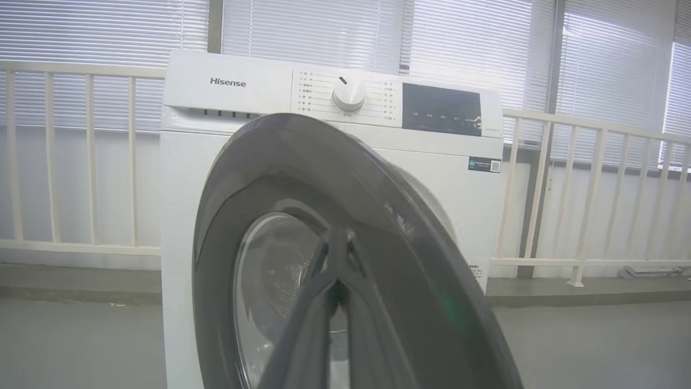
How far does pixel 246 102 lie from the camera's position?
0.417 metres

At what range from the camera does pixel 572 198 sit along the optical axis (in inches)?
53.17

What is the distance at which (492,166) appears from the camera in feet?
1.568

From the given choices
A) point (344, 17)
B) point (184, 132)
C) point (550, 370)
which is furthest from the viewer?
point (344, 17)

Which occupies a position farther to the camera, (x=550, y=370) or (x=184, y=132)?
(x=550, y=370)

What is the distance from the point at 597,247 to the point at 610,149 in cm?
51.9

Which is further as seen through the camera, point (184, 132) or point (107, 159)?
point (107, 159)

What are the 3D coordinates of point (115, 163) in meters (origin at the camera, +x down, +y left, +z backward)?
(-0.113, 0.966, -1.119)

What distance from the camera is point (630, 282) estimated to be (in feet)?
4.558

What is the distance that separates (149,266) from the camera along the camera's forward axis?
125.3 centimetres

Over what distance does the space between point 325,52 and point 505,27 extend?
89.3 centimetres

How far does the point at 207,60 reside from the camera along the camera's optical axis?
0.413 meters

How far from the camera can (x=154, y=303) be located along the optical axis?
1.119m

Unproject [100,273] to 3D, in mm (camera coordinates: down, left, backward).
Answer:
(391, 1142, -1229)

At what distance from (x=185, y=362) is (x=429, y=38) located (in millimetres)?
1456

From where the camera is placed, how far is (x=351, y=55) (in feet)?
3.984

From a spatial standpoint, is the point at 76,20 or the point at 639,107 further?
the point at 639,107

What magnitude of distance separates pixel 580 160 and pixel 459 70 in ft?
2.505

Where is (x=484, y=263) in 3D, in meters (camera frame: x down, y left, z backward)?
(0.138, -0.262, -0.495)

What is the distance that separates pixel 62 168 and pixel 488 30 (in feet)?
6.636

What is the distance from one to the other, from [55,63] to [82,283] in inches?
36.35

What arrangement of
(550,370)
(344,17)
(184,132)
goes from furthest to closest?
(344,17) → (550,370) → (184,132)

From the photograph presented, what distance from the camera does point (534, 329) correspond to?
110.5 centimetres
